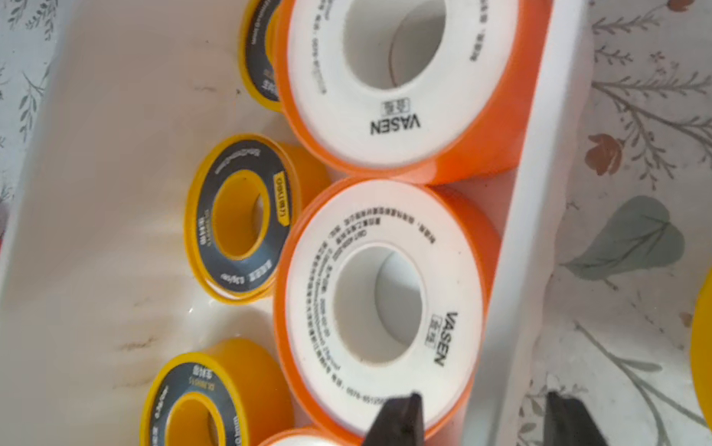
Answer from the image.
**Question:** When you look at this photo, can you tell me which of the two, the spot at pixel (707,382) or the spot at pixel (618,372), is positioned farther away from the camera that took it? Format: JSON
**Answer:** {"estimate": "spot at pixel (618,372)"}

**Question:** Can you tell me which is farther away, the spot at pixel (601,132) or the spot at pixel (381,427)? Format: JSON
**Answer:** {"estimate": "spot at pixel (601,132)"}

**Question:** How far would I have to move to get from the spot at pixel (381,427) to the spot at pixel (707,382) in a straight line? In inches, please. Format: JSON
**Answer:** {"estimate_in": 2.9}

